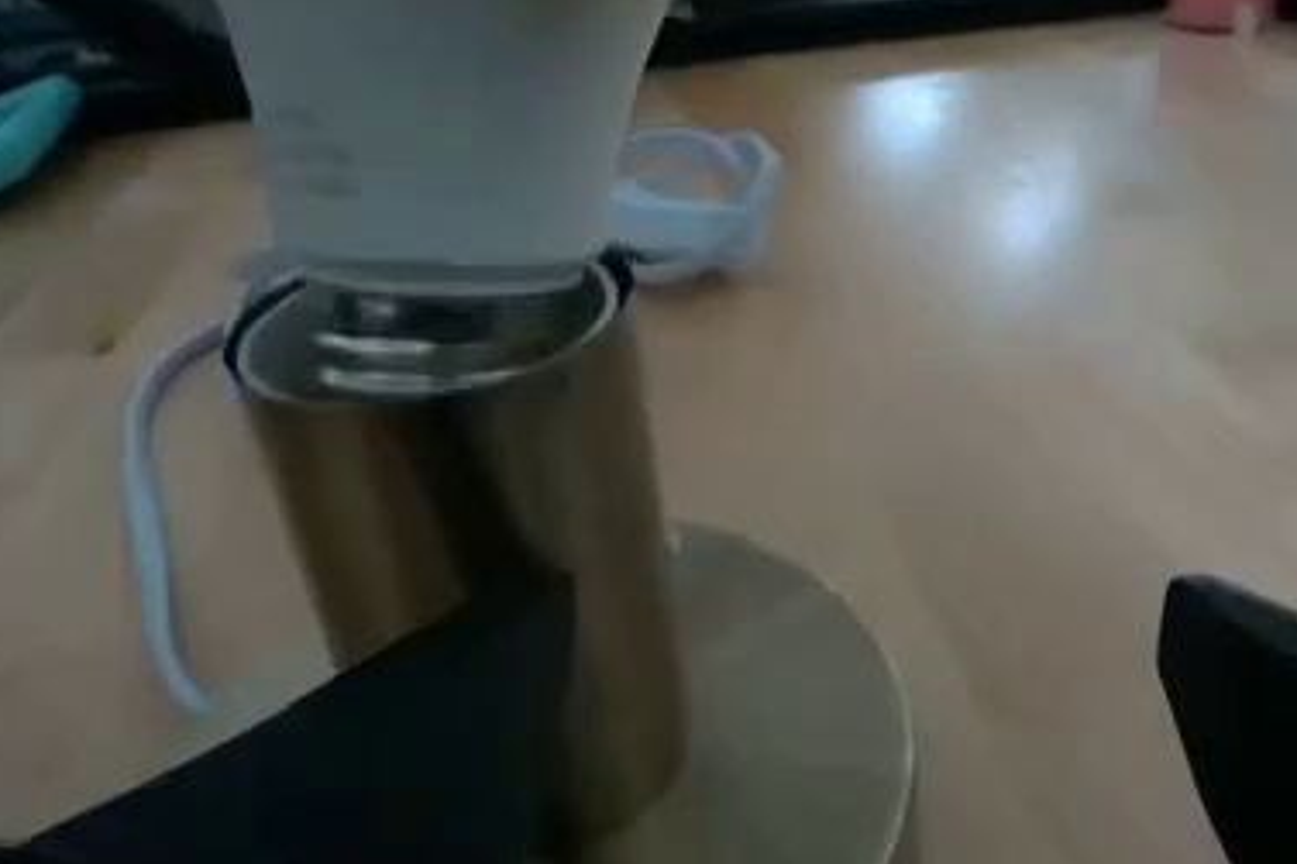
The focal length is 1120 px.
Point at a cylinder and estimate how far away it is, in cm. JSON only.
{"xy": [445, 411], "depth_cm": 9.9}
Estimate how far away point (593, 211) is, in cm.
11.0
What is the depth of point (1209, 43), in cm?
50.1
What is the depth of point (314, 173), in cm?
10.2
